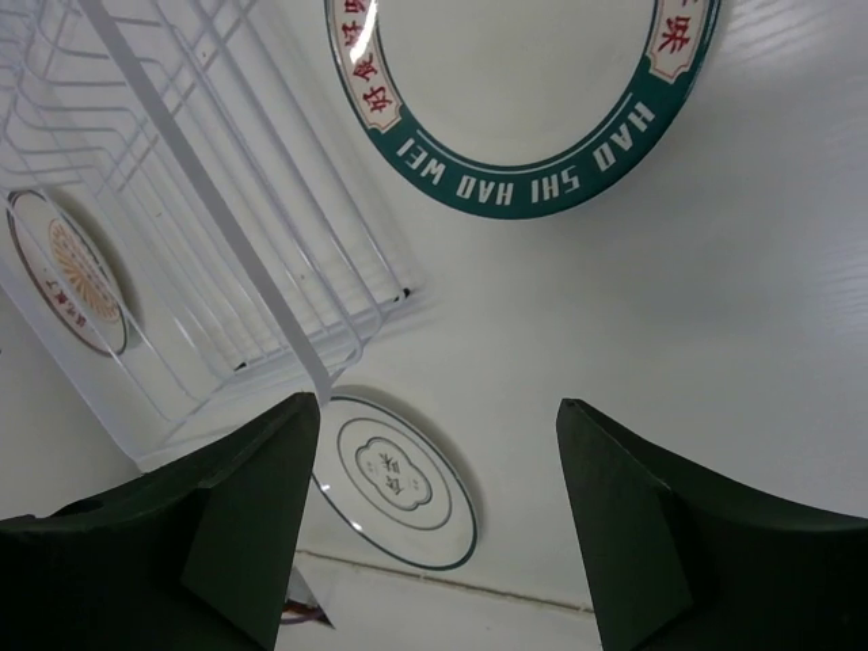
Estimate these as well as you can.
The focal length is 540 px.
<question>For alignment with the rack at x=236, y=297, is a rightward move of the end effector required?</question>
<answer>no</answer>
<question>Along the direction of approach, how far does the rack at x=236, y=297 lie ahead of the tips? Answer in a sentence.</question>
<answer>Along the gripper's pointing direction, the rack at x=236, y=297 lies ahead of the fingertips by 0.243 m.</answer>
